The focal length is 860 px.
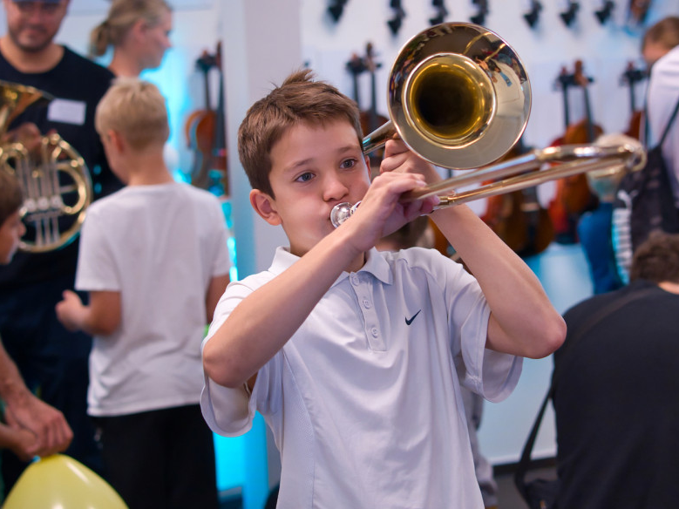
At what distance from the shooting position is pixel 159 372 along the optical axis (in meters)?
2.77

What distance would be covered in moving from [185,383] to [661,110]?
195 centimetres

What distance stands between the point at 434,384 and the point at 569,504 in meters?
0.83

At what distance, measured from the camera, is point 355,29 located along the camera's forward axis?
4.87 m

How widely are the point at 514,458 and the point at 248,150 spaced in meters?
3.73

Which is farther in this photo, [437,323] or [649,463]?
[649,463]

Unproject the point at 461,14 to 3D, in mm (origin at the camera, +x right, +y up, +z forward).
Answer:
(712, 1400, 4979)

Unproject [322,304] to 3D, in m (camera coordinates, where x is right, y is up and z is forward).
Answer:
(-0.03, -0.09, 1.47)

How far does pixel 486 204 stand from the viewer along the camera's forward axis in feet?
14.8

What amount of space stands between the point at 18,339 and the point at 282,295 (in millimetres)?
2472

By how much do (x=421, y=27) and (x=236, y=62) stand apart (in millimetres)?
2150

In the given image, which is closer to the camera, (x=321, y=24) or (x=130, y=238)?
(x=130, y=238)

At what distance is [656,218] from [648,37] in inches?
68.6

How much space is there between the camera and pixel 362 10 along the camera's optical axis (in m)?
4.89

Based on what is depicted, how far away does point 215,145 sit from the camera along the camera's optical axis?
4.56 m

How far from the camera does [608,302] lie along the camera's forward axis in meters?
2.19

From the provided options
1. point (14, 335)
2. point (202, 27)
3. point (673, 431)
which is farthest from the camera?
point (202, 27)

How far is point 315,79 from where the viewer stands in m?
1.64

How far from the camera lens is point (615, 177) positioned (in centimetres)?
415

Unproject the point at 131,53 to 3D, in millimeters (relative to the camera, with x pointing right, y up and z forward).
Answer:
(-967, 935, 4049)

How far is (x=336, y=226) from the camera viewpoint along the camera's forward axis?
1418 mm

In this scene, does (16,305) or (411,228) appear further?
(16,305)

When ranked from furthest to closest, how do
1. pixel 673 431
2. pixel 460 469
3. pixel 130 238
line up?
pixel 130 238 > pixel 673 431 > pixel 460 469
